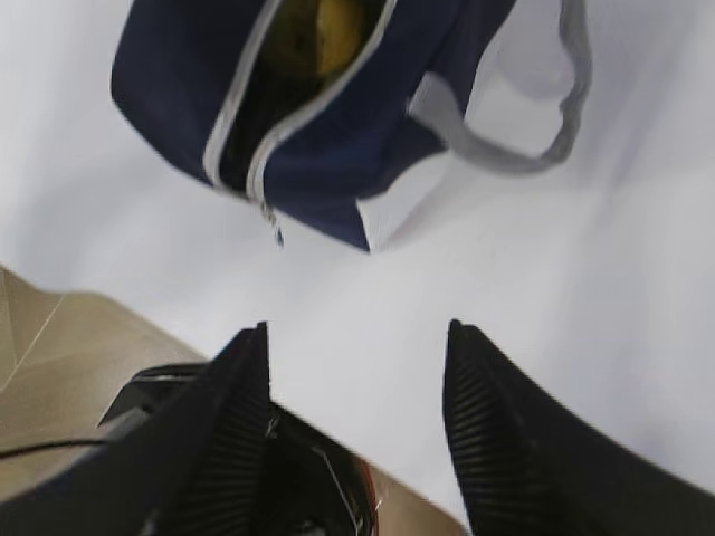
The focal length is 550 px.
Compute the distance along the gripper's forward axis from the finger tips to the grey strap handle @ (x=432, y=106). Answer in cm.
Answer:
12.1 centimetres.
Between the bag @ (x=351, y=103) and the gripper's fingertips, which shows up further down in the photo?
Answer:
The gripper's fingertips.
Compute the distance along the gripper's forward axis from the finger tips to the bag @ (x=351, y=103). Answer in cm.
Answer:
12.9 centimetres.
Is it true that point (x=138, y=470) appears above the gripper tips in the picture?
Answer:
Nope.
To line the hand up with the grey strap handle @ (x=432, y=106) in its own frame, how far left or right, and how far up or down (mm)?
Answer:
Right 33 millimetres; up 34 millimetres.
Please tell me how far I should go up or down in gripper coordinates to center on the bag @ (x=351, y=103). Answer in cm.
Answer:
Up 3.4 centimetres.
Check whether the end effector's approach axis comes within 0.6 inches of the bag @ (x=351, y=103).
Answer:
Nope.
